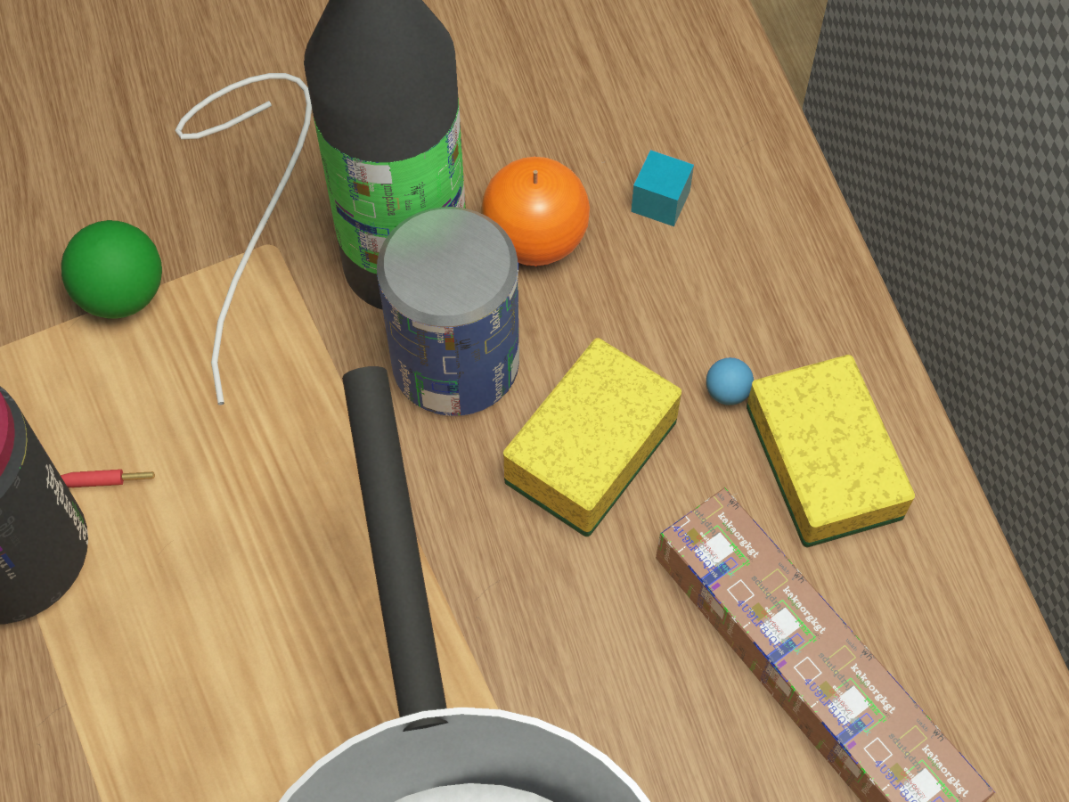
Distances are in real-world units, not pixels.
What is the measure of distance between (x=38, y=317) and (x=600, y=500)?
356 mm

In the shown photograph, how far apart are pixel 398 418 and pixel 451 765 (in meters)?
0.217

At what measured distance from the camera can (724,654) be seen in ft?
2.839

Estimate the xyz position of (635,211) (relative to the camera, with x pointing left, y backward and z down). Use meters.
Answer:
(-0.062, -0.994, -0.116)

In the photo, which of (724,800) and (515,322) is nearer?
(724,800)

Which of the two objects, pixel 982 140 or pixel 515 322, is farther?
pixel 982 140

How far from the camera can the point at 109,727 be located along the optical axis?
2.777ft

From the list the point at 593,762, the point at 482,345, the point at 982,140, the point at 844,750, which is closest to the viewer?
the point at 593,762

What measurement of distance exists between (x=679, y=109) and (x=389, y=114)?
0.290 metres

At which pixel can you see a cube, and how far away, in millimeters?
(662, 188), 970 millimeters

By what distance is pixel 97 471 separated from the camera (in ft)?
2.970

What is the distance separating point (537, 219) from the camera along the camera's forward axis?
930mm

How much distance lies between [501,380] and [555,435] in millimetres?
53

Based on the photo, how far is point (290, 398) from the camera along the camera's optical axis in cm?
93.6

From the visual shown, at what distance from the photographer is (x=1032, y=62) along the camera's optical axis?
42.66 inches

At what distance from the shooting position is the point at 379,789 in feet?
2.615

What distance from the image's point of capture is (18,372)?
0.944 metres

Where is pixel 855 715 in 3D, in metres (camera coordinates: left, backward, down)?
(-0.160, -0.813, 0.157)
